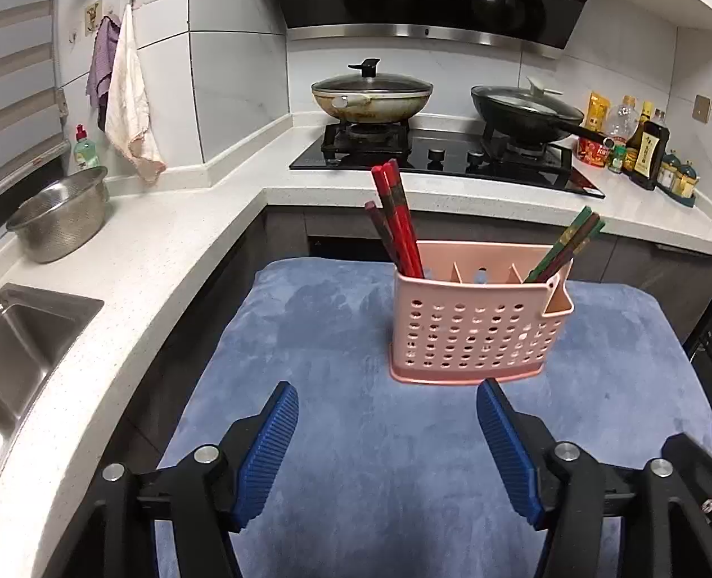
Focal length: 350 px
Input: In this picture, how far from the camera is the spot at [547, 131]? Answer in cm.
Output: 69.7 centimetres
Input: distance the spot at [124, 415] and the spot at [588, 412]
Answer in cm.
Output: 54.7 centimetres
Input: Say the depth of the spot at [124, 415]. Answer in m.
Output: 0.325 metres
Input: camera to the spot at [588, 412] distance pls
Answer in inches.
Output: 12.4 inches
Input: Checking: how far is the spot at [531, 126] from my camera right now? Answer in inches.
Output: 27.6 inches
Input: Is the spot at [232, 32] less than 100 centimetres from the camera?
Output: Yes
